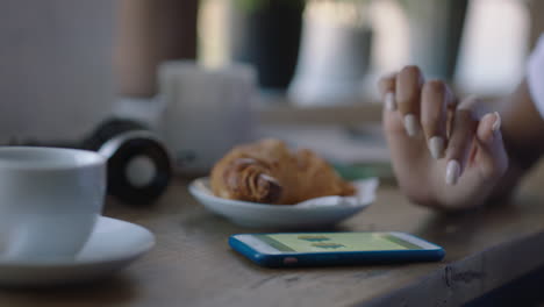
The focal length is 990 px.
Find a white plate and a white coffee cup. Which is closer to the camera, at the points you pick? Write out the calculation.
White plate: pixel (280, 211), depth ≈ 74.2 cm
White coffee cup: pixel (205, 112), depth ≈ 100.8 cm
Compare the depths: 74.2 < 100.8
Closer: white plate
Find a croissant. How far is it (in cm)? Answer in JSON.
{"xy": [274, 175], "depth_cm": 78.7}
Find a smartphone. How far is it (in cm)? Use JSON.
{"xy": [334, 248], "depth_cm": 68.9}
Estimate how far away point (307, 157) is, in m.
0.821
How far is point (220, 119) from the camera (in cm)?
101.5
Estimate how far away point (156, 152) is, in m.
0.834
